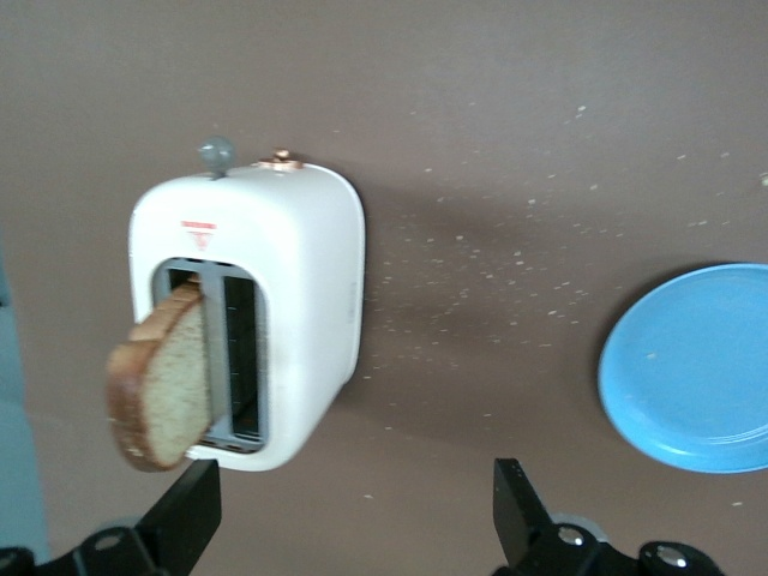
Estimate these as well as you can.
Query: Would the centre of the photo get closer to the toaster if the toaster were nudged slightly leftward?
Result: no
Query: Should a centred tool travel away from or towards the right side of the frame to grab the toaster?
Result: away from
